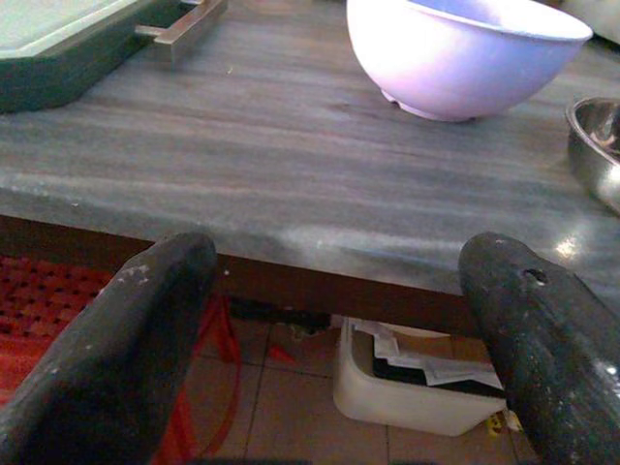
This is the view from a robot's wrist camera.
Relative to the camera, is the surface at (62,69) nearer than the surface at (298,370)? (yes/no)
yes
Kindly provide the distance between the surface at (551,125) and the surface at (298,370).
~75.4 cm
How far off is the surface at (170,369) from whoever took this picture?
~7.4 cm
If I drew a straight line from the surface at (170,369) to the surface at (433,67), how long would it be?
~18.8 cm
Which one is less deep in the scene, the surface at (551,125) or the surface at (433,67)?
the surface at (433,67)
Find the depth of the surface at (414,277).
~15.3 cm
How distant is the surface at (62,69) from the surface at (379,150)?
~15.3 cm
